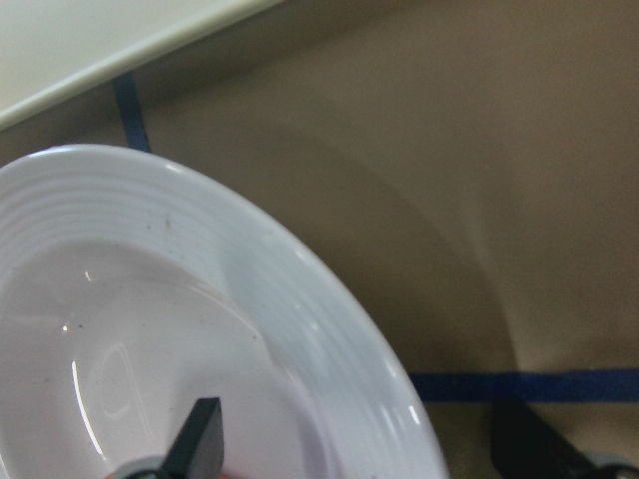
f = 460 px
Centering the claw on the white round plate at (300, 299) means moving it 0.017 m to the left and 0.048 m up.
